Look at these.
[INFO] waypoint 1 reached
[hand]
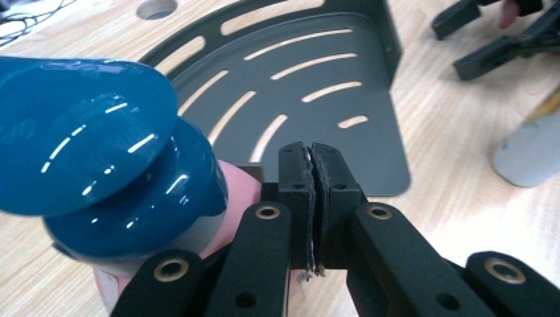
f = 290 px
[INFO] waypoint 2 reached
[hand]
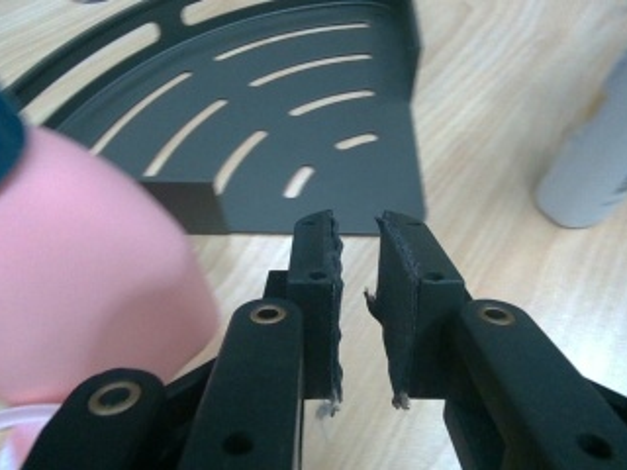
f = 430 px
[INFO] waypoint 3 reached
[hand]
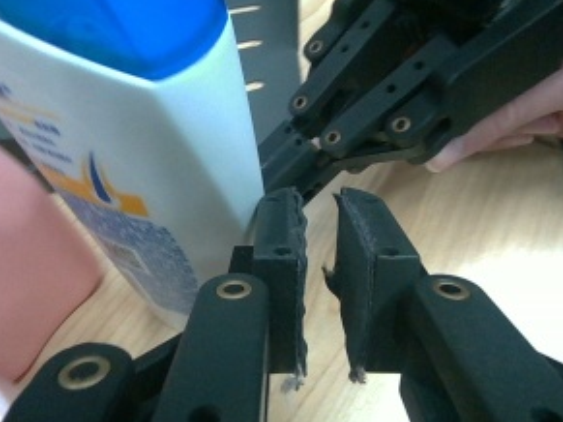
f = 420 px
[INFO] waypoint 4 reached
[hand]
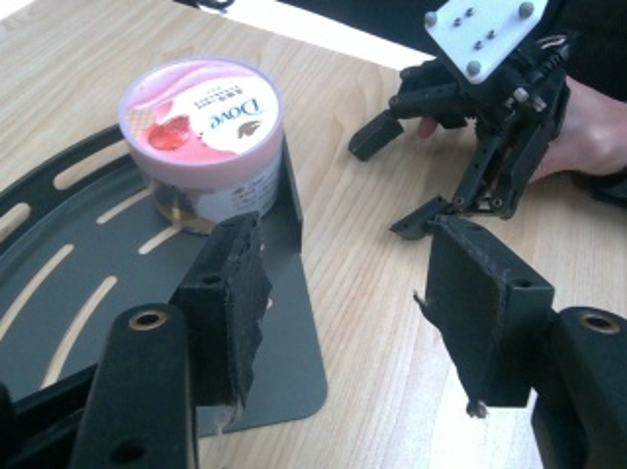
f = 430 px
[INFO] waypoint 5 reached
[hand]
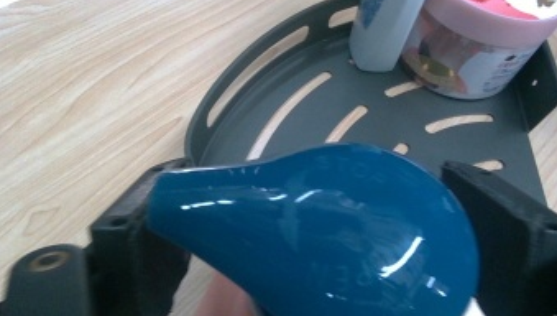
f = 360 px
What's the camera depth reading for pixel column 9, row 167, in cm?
21.8
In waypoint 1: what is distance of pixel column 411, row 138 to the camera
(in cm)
22.1
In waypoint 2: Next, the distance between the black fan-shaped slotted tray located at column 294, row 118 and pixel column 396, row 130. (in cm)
6.2
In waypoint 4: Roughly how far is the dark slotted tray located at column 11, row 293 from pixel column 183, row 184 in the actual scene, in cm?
12.8
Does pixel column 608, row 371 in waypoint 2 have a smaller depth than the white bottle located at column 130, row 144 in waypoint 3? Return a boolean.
false
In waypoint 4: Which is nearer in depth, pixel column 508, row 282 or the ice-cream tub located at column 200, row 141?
pixel column 508, row 282
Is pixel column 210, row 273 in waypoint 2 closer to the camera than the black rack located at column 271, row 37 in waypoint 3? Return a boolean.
true
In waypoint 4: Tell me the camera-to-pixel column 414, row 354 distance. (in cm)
25.0
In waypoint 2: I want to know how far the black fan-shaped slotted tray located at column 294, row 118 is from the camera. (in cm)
26.2
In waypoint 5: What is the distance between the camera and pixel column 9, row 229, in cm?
19.6
